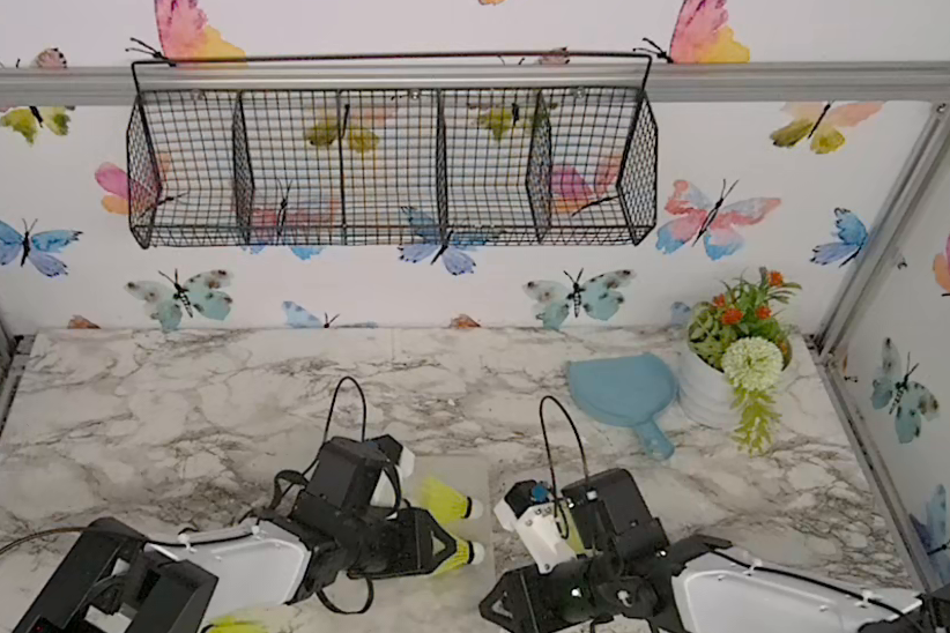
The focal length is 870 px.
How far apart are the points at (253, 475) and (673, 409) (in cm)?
55.7
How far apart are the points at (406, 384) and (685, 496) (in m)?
0.388
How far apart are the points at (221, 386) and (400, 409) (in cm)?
24.6
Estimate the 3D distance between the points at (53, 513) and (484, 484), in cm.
52.2
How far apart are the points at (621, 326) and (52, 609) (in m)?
0.939
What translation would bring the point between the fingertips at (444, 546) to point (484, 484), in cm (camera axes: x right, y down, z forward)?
5.1, -6.6, 5.0
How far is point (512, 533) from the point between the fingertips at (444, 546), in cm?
11.7
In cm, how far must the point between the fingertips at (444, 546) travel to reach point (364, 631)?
12.7
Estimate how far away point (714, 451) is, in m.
1.119
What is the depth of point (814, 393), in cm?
118.1
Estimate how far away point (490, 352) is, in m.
1.228
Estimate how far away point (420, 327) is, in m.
1.250
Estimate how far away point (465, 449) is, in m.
1.124
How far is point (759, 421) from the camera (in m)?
1.019
